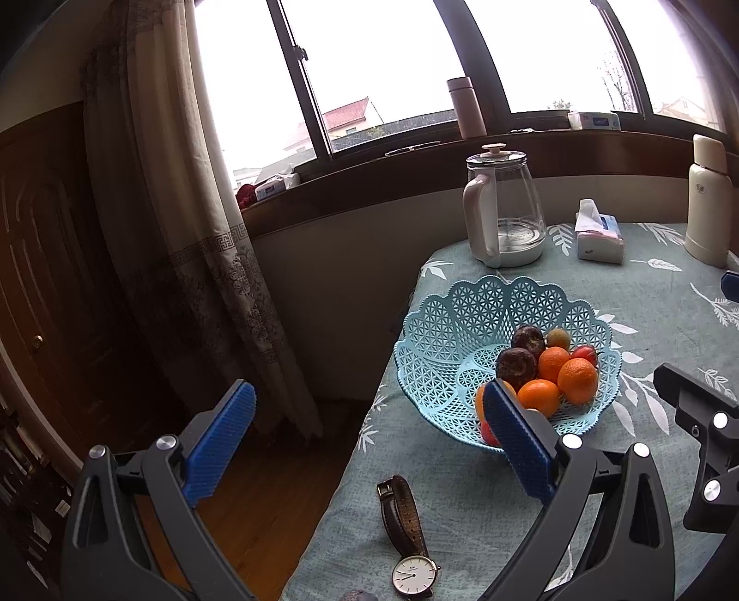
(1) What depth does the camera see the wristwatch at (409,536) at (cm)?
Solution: Looks like 14.4 centimetres.
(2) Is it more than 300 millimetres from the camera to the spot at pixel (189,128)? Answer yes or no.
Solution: Yes
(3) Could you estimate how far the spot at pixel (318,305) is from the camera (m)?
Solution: Close to 0.944 metres.
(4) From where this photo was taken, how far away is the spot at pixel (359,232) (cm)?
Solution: About 77.2 centimetres.
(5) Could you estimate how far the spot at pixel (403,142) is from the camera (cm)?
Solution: Looks like 71.5 centimetres.
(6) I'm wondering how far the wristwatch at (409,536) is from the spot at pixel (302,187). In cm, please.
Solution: Approximately 81.4 centimetres.
